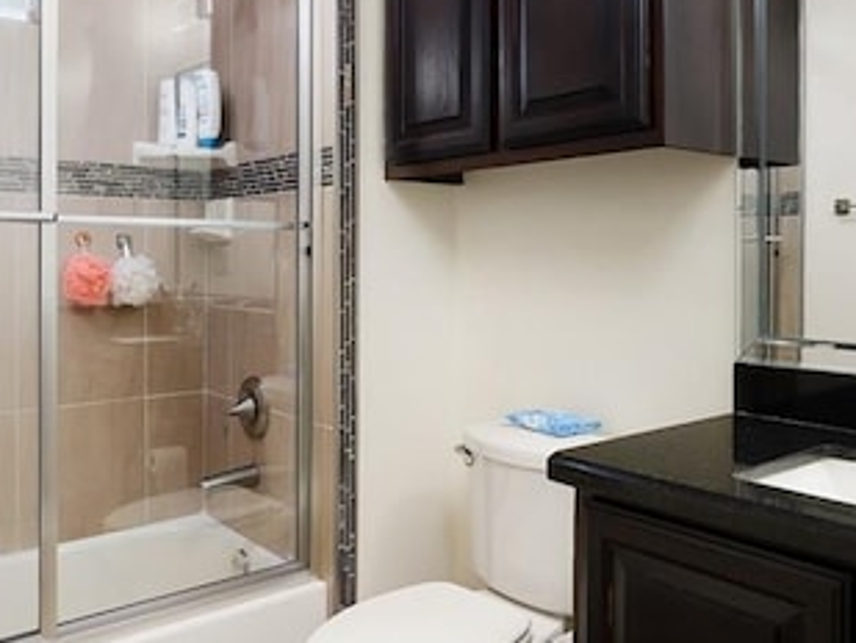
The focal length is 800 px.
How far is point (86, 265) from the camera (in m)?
2.083
